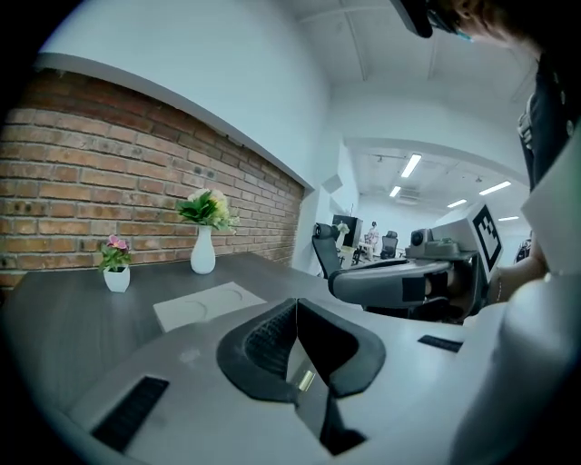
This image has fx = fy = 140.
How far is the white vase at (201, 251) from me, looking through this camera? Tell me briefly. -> 0.49 m or so.
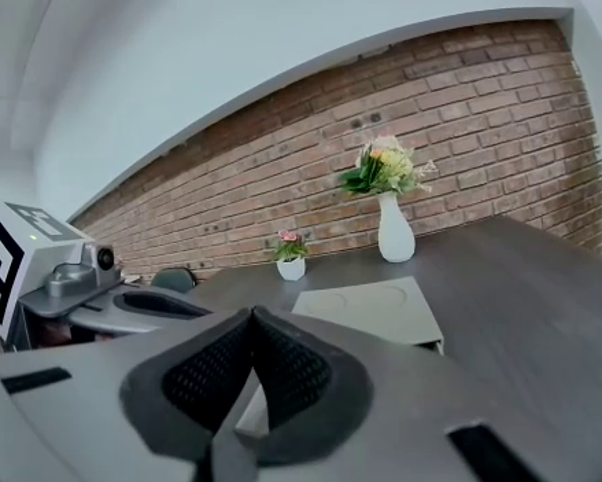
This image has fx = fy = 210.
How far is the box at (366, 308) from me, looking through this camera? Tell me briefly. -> 0.37 m or so.
